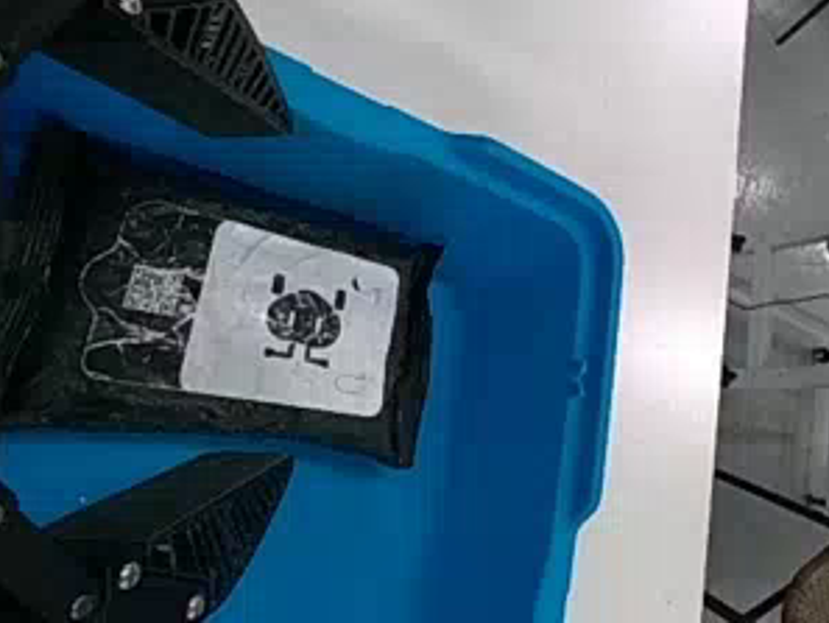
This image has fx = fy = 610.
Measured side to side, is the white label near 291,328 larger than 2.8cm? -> Yes
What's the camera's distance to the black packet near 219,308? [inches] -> About 7.5in
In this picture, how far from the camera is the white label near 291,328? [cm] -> About 20.2cm
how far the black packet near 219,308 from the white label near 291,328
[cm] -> About 2.3cm
